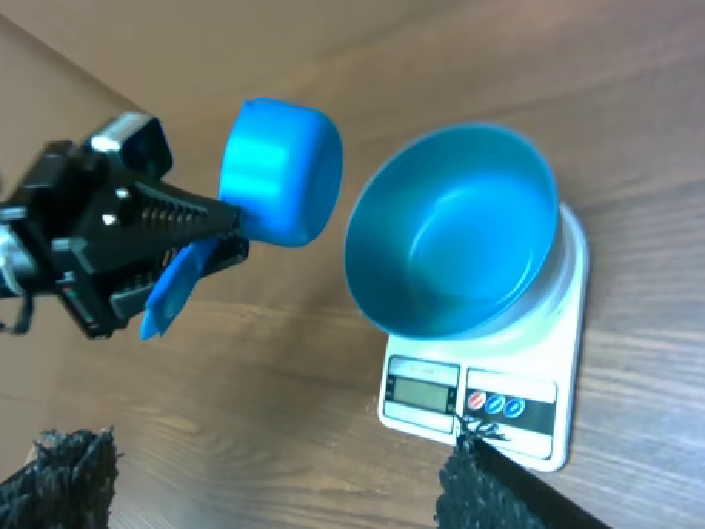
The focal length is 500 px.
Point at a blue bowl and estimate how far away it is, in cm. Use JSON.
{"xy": [451, 228], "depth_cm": 42.6}
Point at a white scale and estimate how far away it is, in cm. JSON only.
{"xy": [496, 375], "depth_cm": 38.1}
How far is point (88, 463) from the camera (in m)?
0.081
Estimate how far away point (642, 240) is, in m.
0.362
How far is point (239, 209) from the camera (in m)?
0.266
